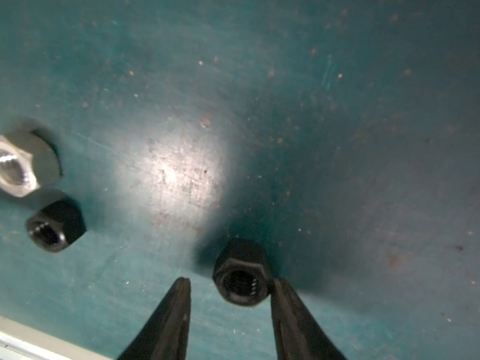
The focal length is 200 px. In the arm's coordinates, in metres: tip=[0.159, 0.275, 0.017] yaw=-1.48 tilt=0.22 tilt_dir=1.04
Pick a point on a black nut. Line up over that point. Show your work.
Black nut: at (241, 275)
Spot straight below the gripper: (227, 291)
Gap right in the picture ≈ 0.007 m
Gap up in the picture ≈ 0.011 m
Picture right, in the arm's axes = (cos(yaw), sin(yaw)) = (cos(-1.48), sin(-1.48)) = (0.091, -0.996)
Picture up, in the arm's axes = (-sin(yaw), cos(yaw)) = (0.996, 0.091)
Move = gap right × picture right + gap up × picture up = 0.007 × (0.091, -0.996) + 0.011 × (0.996, 0.091) = (0.012, -0.006) m
New position = tip + move = (0.159, 0.275) + (0.012, -0.006) = (0.171, 0.269) m
Distance to move = √(0.012² + (-0.006)²) = 0.013 m
Lined up already (within 0.02 m)? 0.013 < 0.02, so yes
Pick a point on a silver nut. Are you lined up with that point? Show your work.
Silver nut: at (19, 159)
Spot straight below the gripper: (227, 291)
Gap right in the picture ≈ -0.086 m
Gap up in the picture ≈ 0.057 m
Picture right, in the arm's axes = (cos(yaw), sin(yaw)) = (cos(-1.48), sin(-1.48)) = (0.091, -0.996)
Picture up, in the arm's axes = (-sin(yaw), cos(yaw)) = (0.996, 0.091)
Move = gap right × picture right + gap up × picture up = -0.086 × (0.091, -0.996) + 0.057 × (0.996, 0.091) = (0.049, 0.091) m
New position = tip + move = (0.159, 0.275) + (0.049, 0.091) = (0.208, 0.366) m
Distance to move = √(0.049² + 0.091²) = 0.103 m
Lined up (within 0.02 m)? 0.103 ≥ 0.02, so no
